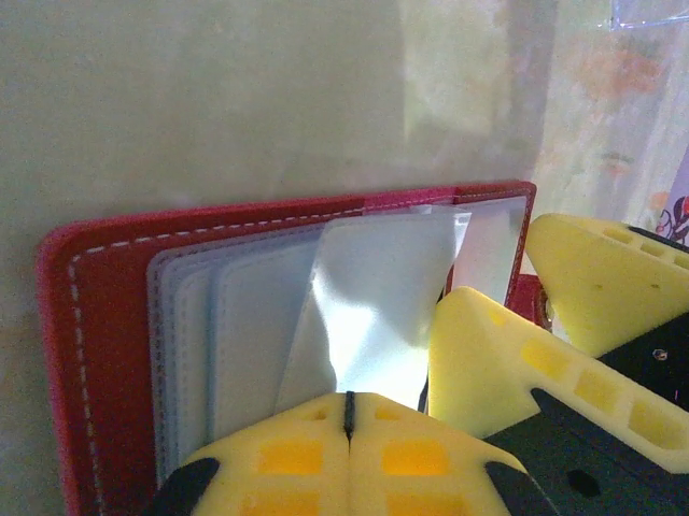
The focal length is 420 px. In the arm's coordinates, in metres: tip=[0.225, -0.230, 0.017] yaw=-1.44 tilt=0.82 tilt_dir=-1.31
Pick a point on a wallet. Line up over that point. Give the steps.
Wallet: pixel (101, 327)
Where the gripper would land: (343, 385)
Offset right in the picture ≈ -0.043 m
Offset up in the picture ≈ 0.035 m
Picture right, in the arm's axes = (cos(yaw), sin(yaw)) = (cos(-1.44), sin(-1.44)) = (0.130, -0.991)
Picture up, in the arm's axes = (-sin(yaw), cos(yaw)) = (0.991, 0.130)
Move = offset right * picture right + offset up * picture up = -0.043 * (0.130, -0.991) + 0.035 * (0.991, 0.130) = (0.029, 0.047) m
Target = tip + move = (0.225, -0.230) + (0.029, 0.047) = (0.254, -0.183) m
Length of the move = sqrt(0.029^2 + 0.047^2) = 0.055 m
Already lined up (within 0.02 m)? 0.055 >= 0.02, so no
